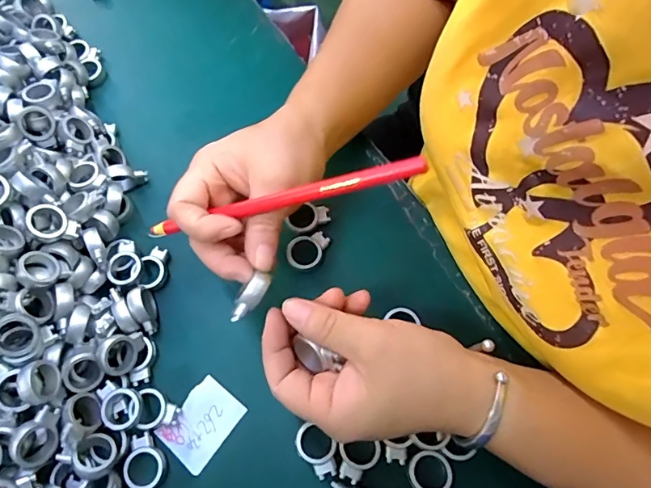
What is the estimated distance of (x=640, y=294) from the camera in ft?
0.64

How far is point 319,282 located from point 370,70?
0.518 ft

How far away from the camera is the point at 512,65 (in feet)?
0.75

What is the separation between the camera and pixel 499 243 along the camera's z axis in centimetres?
26.1

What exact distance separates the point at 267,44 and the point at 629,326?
14.13 inches

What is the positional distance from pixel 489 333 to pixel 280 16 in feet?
1.52

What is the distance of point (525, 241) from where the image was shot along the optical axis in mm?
248

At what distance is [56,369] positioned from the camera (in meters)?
0.28

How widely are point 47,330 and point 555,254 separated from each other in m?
0.31

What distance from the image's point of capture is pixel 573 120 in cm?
20.9

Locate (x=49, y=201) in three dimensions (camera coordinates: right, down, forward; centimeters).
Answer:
(-19.4, -3.0, 30.0)

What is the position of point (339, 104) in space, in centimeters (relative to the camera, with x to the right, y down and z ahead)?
(0.8, -9.4, 30.5)

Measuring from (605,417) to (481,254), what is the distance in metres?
0.10

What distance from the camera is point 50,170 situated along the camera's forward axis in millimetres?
311

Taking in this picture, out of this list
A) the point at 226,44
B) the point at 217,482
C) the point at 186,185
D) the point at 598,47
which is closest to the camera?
the point at 598,47

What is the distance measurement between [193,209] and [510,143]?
17.1cm

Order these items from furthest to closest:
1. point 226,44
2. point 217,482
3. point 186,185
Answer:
point 226,44, point 217,482, point 186,185

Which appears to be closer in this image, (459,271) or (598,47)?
(598,47)

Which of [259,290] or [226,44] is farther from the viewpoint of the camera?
[226,44]

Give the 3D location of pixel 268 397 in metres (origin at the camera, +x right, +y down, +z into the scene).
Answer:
(-0.040, 0.105, 0.305)

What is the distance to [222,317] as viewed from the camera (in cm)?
32.0

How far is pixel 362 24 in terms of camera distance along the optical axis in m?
0.32

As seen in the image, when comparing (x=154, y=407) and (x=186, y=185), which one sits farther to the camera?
(x=154, y=407)
